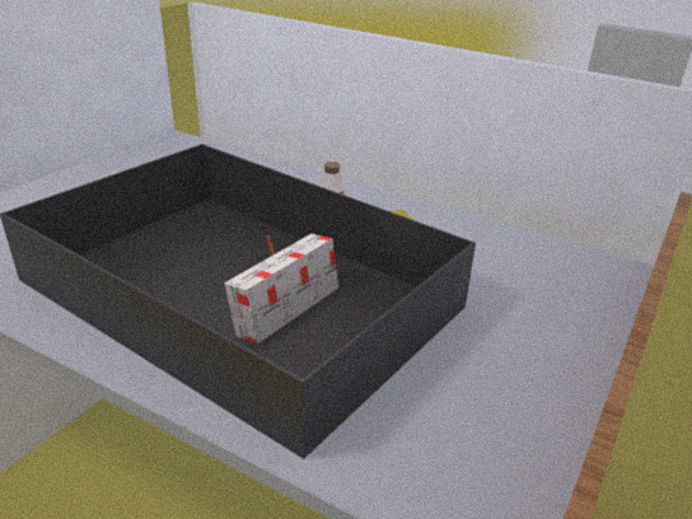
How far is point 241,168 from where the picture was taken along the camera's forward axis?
1207mm

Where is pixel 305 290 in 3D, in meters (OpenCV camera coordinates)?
(-0.061, 0.048, 0.967)

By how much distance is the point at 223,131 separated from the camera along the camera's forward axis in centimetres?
173.9

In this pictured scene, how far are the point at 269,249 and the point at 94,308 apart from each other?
0.33 m

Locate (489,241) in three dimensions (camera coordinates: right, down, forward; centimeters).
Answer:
(27.4, -3.5, 120.5)

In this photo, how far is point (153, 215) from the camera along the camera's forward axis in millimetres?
1211

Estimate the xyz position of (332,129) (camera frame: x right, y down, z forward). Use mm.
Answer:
(-32, -315, 1546)

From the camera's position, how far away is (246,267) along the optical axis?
1089 millimetres

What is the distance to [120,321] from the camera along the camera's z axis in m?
0.88

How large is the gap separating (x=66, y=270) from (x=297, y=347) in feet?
1.13

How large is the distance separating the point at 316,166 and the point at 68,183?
57.7 cm

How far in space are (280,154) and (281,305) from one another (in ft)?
2.68

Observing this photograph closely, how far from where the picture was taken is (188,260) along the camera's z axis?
110.4 cm

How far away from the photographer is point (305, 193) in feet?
3.70

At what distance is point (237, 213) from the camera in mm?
1262

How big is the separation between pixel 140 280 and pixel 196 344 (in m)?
0.32

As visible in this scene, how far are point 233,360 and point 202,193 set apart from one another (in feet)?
2.06

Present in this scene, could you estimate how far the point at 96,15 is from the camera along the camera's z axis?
1.38 m
